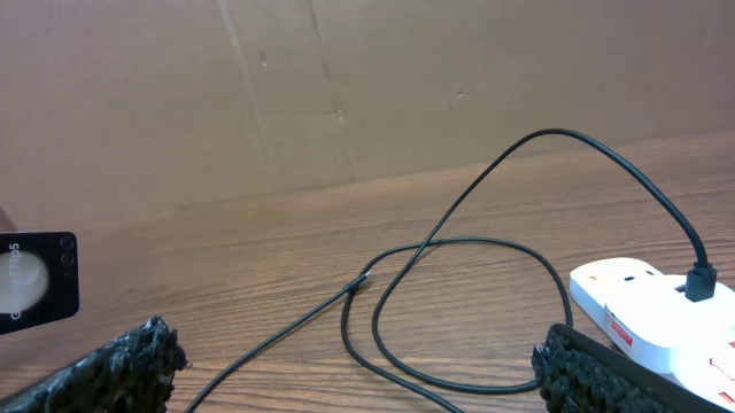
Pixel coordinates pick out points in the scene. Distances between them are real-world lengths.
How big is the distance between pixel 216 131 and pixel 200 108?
46mm

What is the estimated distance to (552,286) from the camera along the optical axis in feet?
1.089

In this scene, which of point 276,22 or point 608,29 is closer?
point 608,29

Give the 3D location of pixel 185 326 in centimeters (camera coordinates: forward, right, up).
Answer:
(40.4, -19.4, -13.3)

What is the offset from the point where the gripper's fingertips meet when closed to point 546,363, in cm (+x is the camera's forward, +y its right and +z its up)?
(0.0, 4.7, -0.6)

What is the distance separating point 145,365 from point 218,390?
0.277m

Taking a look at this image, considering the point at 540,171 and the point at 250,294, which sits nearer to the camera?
the point at 250,294

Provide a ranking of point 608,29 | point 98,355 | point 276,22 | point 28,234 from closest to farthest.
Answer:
point 98,355
point 28,234
point 608,29
point 276,22

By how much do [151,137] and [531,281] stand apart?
2.212ft

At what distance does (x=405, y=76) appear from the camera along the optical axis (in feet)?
1.842

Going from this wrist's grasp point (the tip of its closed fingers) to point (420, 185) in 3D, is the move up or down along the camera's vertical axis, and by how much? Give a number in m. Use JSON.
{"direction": "up", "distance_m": 0.065}

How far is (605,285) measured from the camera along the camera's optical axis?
28.6 cm

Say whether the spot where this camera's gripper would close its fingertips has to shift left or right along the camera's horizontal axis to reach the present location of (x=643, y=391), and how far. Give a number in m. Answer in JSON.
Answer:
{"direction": "right", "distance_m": 0.048}

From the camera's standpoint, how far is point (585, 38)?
49.8 cm

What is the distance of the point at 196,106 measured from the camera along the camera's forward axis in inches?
25.25

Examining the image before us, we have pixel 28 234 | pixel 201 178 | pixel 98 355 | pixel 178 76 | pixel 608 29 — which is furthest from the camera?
pixel 201 178

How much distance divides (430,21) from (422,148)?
0.187 meters

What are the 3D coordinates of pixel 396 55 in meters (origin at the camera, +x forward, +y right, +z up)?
(0.551, 0.049, 0.221)

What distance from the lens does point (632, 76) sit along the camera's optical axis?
1.668ft

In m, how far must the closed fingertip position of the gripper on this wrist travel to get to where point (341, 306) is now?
0.288

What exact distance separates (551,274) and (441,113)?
12.41 inches

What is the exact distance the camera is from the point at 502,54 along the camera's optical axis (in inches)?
20.67

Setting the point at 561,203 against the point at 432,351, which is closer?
the point at 432,351

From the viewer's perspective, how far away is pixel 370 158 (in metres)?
0.629

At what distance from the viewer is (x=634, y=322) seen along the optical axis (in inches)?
8.91

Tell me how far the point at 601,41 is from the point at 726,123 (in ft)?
0.698

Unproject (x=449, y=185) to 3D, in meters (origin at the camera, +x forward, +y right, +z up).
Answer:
(0.552, 0.127, 0.029)
